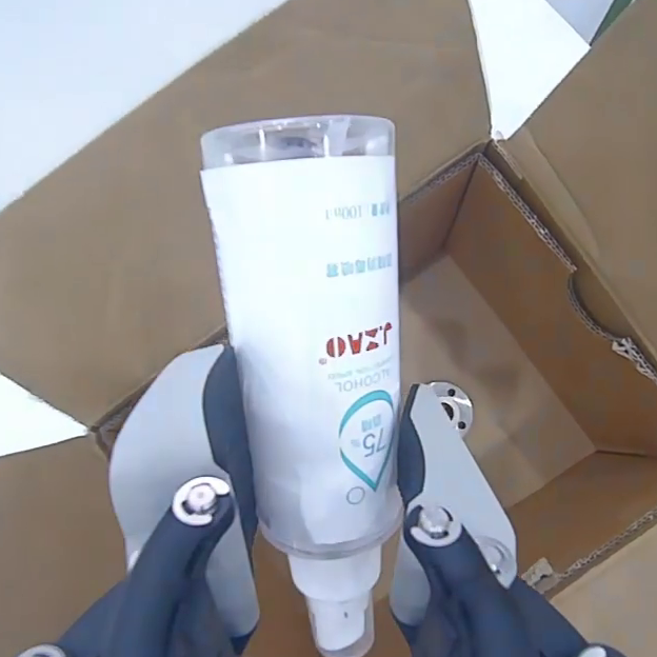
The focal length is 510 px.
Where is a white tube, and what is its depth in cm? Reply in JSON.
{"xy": [306, 222], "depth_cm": 9.5}
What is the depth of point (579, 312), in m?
0.316
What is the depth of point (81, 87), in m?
1.153
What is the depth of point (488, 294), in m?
0.435
